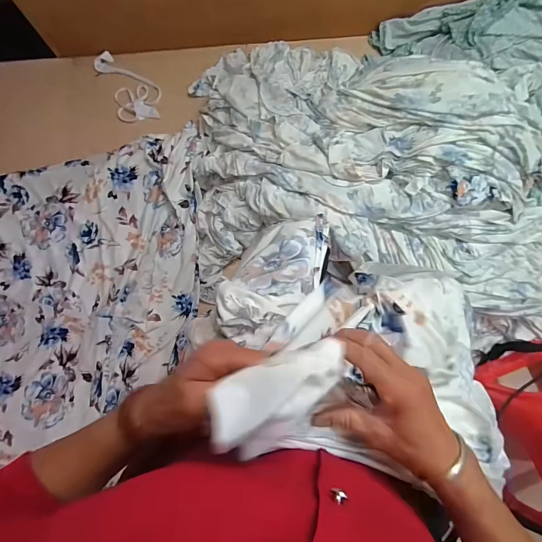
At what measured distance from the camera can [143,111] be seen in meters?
0.974

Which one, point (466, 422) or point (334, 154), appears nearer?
point (466, 422)

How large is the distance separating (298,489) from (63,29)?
1.214m

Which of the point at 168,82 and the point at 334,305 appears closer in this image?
the point at 334,305

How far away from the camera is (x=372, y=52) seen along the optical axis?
0.996 m

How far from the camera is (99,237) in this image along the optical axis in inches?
35.27

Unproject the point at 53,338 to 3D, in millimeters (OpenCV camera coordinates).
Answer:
(-553, 173, 859)

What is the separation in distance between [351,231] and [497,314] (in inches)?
15.38

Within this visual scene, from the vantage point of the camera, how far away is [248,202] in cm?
80.1

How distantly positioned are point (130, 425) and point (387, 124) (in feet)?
2.548

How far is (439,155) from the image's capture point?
0.723m

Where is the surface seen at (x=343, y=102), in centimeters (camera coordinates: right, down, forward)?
(16.8, -38.8, 79.0)

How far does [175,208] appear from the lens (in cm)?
85.1

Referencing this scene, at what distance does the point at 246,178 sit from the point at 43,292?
599mm

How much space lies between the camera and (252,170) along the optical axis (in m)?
0.804

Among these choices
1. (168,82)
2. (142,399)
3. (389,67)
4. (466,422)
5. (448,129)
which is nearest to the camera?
(142,399)

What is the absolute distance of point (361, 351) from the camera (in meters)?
0.272

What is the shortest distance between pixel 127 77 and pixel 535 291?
1.212 m

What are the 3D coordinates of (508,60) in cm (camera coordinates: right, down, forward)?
(57.1, -50.6, 82.6)

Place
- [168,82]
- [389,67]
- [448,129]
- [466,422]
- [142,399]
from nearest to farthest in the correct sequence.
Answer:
[142,399], [466,422], [448,129], [389,67], [168,82]

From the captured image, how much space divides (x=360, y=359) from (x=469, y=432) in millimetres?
228

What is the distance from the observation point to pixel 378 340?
29.5 centimetres
